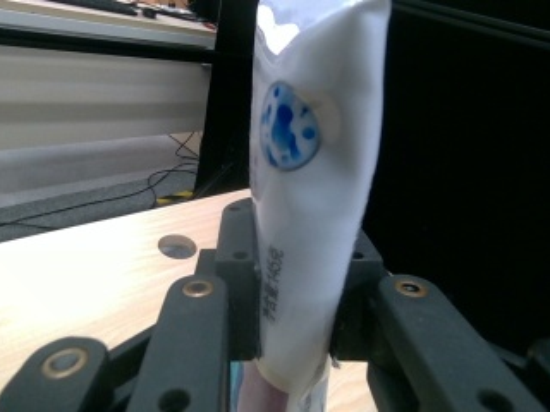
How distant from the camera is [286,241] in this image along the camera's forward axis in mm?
71

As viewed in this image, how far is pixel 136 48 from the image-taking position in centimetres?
105.1

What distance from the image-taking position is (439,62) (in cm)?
104.0

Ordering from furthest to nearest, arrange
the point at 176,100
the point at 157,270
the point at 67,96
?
the point at 176,100, the point at 67,96, the point at 157,270

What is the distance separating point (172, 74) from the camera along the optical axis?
5.426 feet

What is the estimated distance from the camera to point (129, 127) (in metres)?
1.650

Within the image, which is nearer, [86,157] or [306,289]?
[306,289]

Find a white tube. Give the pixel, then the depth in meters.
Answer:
(313,198), 0.066 meters

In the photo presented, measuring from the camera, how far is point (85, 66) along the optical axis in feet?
4.425

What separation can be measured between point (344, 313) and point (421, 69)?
3.738ft

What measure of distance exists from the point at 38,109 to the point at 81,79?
0.192 meters

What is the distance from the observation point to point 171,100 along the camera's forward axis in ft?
5.681

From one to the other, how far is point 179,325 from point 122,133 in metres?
1.751

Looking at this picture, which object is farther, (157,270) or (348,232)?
(157,270)

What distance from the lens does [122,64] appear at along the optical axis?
145.5cm

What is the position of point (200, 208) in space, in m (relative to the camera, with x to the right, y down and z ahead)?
(-0.115, 0.004, 0.567)

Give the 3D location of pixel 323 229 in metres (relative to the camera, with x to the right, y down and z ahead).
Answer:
(0.009, 0.004, 0.068)
